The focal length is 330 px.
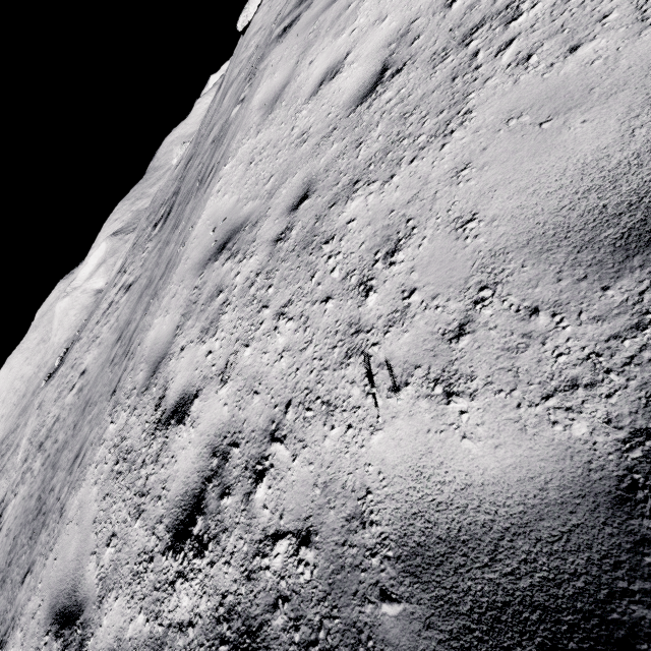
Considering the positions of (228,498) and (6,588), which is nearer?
(228,498)

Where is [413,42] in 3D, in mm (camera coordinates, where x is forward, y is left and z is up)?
(3006, -813, 2616)

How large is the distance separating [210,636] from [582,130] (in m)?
3.16

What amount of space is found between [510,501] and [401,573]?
51cm

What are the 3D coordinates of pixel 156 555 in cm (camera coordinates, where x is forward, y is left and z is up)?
(251, 130, -178)

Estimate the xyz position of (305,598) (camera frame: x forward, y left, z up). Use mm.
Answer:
(1506, 92, -1264)

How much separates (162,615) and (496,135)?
3.62m

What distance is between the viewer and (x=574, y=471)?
103cm

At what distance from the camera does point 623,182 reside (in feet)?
4.01

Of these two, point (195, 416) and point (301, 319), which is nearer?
point (301, 319)

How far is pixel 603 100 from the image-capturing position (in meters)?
1.42

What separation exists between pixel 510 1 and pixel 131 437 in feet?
17.1

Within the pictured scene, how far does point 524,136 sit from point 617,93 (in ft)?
1.15

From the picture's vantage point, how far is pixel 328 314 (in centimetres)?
212

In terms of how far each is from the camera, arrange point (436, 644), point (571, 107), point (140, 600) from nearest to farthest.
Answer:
point (436, 644), point (571, 107), point (140, 600)

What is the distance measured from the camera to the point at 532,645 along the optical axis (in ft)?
2.99

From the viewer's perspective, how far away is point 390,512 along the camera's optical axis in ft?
4.54

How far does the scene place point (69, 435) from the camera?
10242 millimetres

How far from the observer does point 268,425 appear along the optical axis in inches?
84.3

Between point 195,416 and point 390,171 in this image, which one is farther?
point 195,416

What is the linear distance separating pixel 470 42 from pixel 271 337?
261cm

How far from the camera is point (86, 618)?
292cm

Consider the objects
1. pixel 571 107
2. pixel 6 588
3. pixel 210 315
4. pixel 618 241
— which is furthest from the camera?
pixel 6 588
